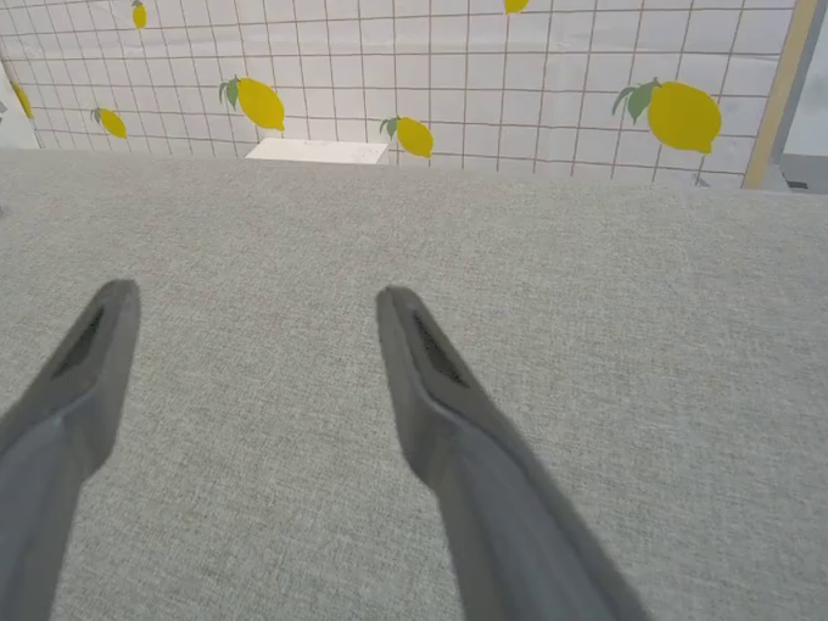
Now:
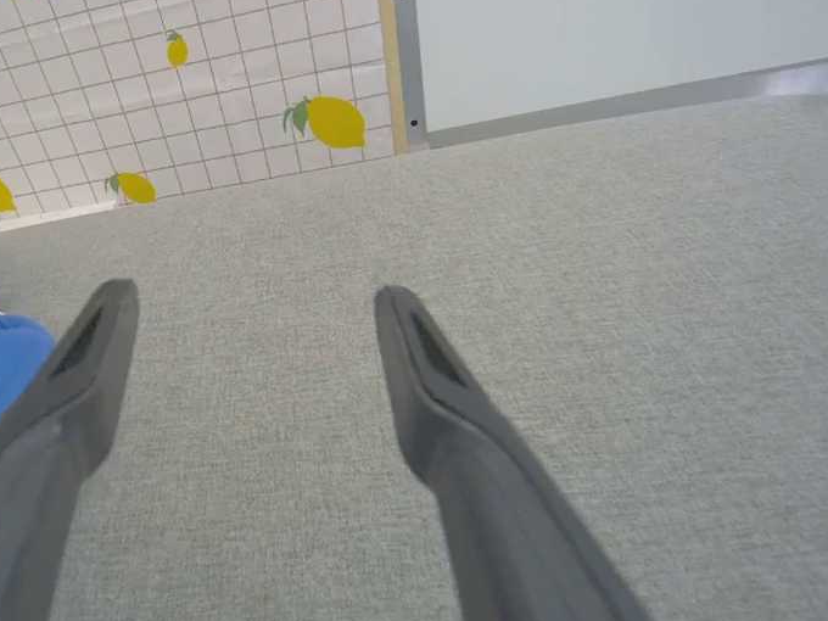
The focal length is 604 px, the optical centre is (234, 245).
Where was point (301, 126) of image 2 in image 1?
[636, 111]
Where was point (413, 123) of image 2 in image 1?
[770, 139]
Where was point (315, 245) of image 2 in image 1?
[807, 293]
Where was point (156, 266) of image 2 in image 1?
[566, 256]
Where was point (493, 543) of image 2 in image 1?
on the gripper
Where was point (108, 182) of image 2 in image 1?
[386, 124]
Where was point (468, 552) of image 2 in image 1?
on the gripper
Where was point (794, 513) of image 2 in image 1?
out of view
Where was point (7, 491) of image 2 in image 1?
on the gripper
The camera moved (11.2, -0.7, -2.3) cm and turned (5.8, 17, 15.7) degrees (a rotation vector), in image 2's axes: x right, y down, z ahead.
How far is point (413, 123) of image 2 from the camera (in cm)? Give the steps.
In image 1: (770, 139)
Lens distortion: too large to triangulate
Estimated depth: about 104.6 cm
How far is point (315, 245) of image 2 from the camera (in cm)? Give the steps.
In image 1: (807, 293)
Lens distortion: too large to triangulate
Estimated depth: about 32.2 cm
